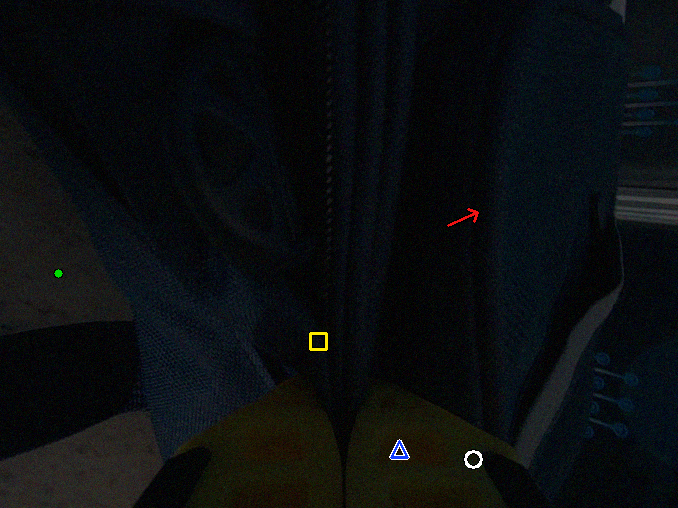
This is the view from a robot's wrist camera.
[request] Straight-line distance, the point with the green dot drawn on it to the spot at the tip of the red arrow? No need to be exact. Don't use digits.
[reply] ten centimetres
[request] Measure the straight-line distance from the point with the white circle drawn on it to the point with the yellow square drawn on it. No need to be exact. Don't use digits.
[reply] three centimetres
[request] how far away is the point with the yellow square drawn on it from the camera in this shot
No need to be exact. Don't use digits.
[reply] eight centimetres
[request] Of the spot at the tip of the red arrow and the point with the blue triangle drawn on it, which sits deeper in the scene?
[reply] the spot at the tip of the red arrow
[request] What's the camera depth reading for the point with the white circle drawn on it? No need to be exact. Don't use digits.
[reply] six centimetres
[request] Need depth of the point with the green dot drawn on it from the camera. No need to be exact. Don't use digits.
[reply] ten centimetres
